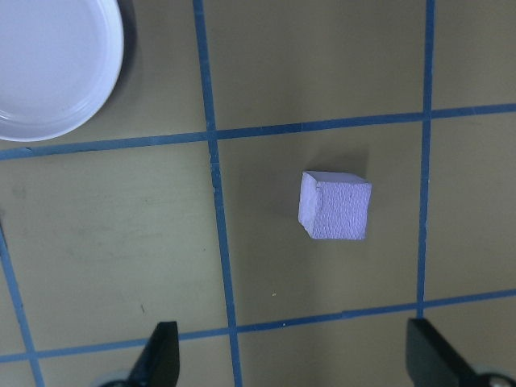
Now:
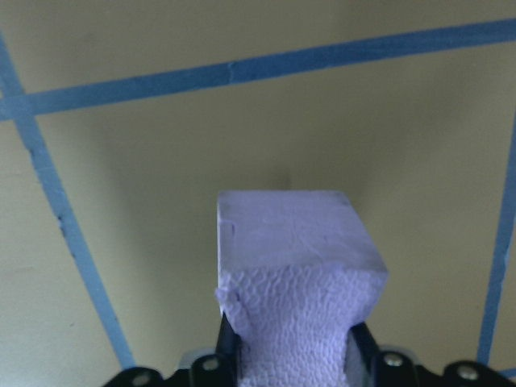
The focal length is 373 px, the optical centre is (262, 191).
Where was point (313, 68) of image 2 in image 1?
[335, 127]
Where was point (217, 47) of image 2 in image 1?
[297, 117]
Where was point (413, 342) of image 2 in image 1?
[381, 275]
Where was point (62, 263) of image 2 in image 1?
[209, 212]
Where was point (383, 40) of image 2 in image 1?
[363, 118]
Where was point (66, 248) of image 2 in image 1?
[213, 205]
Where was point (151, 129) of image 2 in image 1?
[264, 149]
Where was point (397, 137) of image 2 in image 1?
[370, 159]
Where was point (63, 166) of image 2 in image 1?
[222, 163]
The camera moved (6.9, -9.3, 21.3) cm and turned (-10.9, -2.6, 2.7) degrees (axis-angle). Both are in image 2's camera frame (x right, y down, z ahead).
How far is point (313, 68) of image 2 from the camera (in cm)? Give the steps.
Match in image 1: (335, 127)
Lens distortion: small
With the camera's turn undone = (335, 127) rotated by (10.9, 2.6, -2.7) degrees = (352, 45)
Shift in x = 352 - 313 = 39 px
Pixels from centre = 352 - 262 = 90 px
Depth = (focal length × move right - pixels from centre × move ahead) / shift = (373 × 6.9 - 90 × 21.3) / 39 = (2573.7 - 1917) / 39 = 656.7 / 39 = 16.8 cm
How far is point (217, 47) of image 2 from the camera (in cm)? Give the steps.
Match in image 1: (297, 117)
Lens distortion: small
With the camera's turn undone = (297, 117) rotated by (10.9, 2.6, -2.7) degrees = (311, 37)
Shift in x = 311 - 217 = 94 px
Pixels from centre = 311 - 262 = 49 px
Depth = (focal length × move right - pixels from centre × move ahead) / shift = (373 × 6.9 - 49 × 21.3) / 94 = (2573.7 - 1043.7) / 94 = 1530 / 94 = 16.3 cm
